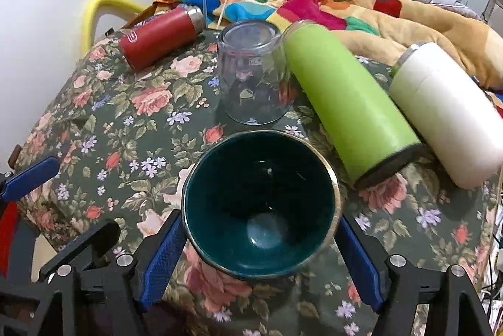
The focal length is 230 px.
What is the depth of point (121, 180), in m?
0.209
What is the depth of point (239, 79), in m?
0.181
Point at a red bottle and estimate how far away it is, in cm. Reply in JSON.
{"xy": [160, 38], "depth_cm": 26.4}
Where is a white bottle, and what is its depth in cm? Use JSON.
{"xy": [451, 118], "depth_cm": 14.1}
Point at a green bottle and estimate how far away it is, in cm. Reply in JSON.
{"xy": [347, 103], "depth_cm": 16.2}
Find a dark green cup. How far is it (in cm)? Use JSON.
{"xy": [262, 213], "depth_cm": 14.4}
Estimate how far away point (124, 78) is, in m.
0.289
